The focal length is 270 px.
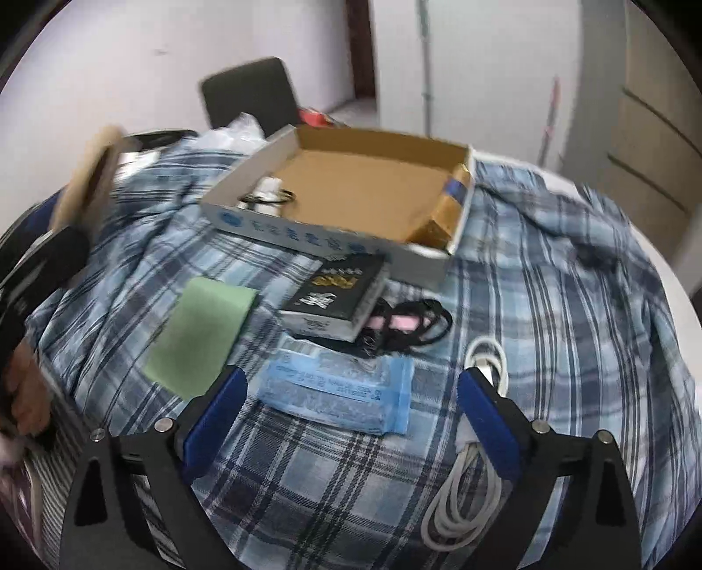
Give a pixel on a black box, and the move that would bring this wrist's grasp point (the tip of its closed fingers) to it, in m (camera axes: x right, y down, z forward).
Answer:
(338, 293), offset (-0.007, -0.036, 0.019)

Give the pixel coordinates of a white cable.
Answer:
(465, 486)

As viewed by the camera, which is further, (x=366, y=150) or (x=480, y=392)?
(x=366, y=150)

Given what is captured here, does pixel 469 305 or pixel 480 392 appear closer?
pixel 480 392

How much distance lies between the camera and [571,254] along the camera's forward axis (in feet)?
0.62

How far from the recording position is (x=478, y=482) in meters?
0.10

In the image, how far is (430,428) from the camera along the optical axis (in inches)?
5.19

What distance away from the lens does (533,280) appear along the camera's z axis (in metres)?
0.18

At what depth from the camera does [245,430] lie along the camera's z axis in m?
0.14

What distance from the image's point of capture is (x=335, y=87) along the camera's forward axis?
9.189ft

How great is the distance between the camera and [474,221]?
0.766 ft

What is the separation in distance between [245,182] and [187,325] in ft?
0.61

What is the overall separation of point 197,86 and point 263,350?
6.773 ft

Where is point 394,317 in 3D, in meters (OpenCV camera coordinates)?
(0.028, 0.015, 0.166)

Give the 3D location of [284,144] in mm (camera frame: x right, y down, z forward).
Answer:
(-87, -197, 313)

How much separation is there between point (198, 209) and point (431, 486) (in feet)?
1.15

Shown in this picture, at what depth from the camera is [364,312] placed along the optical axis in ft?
0.49

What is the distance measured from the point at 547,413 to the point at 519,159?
1344mm

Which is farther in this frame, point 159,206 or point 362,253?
point 159,206

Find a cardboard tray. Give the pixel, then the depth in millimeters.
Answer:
(364, 184), 276 millimeters

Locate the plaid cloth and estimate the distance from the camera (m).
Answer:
(548, 334), 0.145 m
